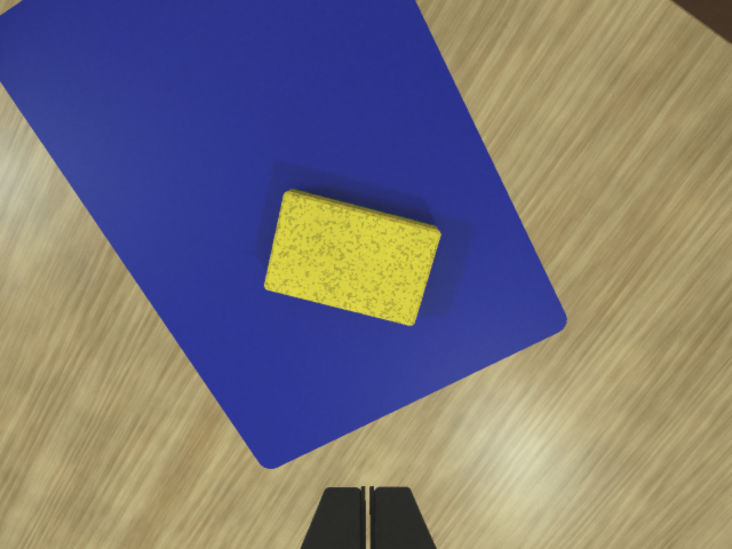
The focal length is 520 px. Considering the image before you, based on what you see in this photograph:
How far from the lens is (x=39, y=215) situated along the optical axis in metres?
0.395

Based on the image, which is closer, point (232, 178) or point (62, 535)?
point (232, 178)

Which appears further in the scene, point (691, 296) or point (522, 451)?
point (522, 451)

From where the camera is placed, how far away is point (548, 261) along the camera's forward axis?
39.5cm

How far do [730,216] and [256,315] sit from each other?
364 mm

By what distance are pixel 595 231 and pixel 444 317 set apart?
0.129 m

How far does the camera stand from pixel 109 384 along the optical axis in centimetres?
43.0

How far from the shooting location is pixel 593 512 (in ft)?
1.479

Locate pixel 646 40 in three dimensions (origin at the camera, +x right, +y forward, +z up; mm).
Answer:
(192, 355, 160)

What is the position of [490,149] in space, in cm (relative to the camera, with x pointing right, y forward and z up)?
(9.0, 37.6, 9.0)

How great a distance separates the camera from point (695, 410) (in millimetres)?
424

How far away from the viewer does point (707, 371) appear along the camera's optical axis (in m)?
0.415

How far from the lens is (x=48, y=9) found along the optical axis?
0.358 meters

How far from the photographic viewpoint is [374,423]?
434 millimetres

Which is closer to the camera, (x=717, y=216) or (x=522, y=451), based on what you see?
(x=717, y=216)

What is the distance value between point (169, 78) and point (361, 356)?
25.0 cm

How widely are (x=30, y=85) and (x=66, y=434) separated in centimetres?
28.0
